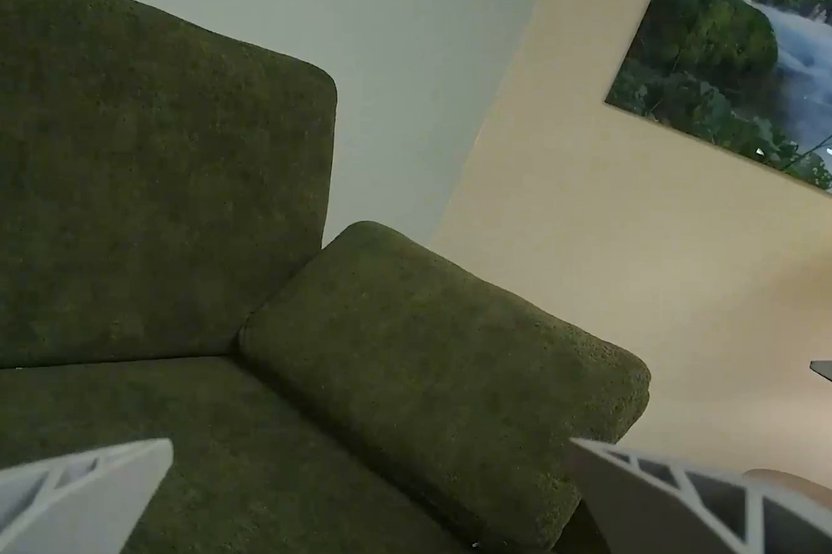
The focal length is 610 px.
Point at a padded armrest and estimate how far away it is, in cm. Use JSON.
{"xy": [444, 378], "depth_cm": 68.9}
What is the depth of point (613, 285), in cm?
161.1
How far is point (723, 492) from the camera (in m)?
0.080
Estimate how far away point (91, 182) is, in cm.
67.9
